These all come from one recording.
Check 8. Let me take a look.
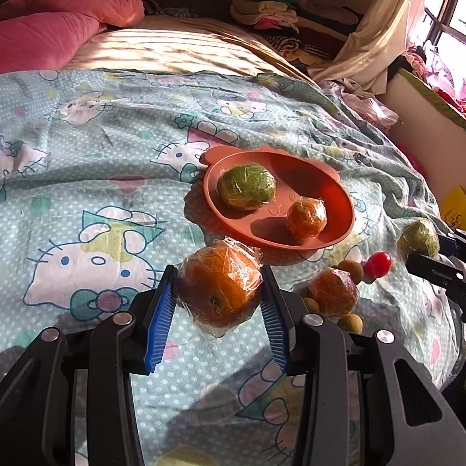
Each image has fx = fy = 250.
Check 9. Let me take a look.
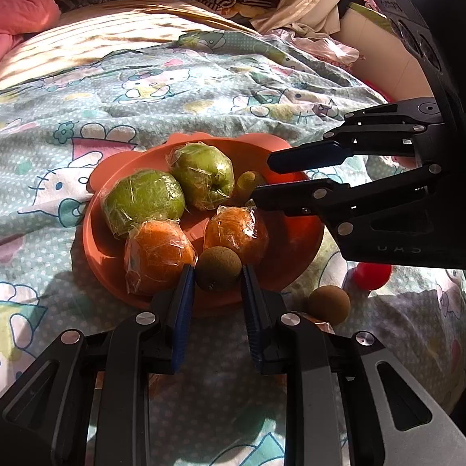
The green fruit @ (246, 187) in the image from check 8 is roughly 52 millimeters across.
